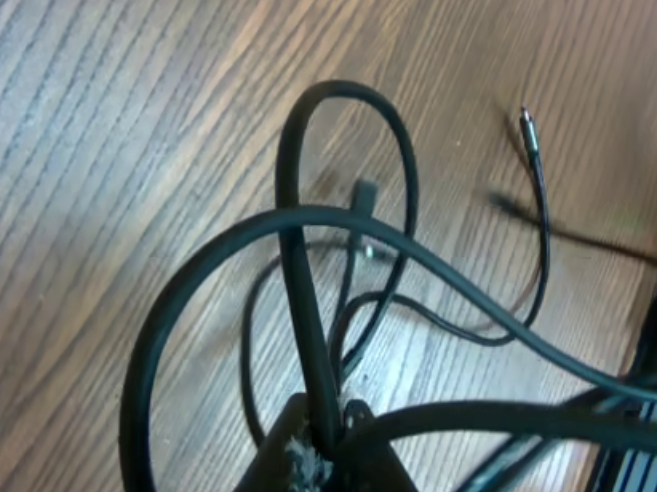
**Question:** Is the surface at x=179, y=358 or the surface at x=290, y=470 the nearer one? Use a full sentence.
**Answer:** Between the surface at x=179, y=358 and the surface at x=290, y=470, the one more in the foreground is the surface at x=290, y=470.

**Question:** What is the depth value of the surface at x=451, y=379? Use a full sentence.
**Answer:** The camera sees the surface at x=451, y=379 at a depth of 12.7 inches.

**Question:** What's the camera's distance to the surface at x=382, y=337? Use a full sentence.
**Answer:** The camera sees the surface at x=382, y=337 at a depth of 11.8 inches.

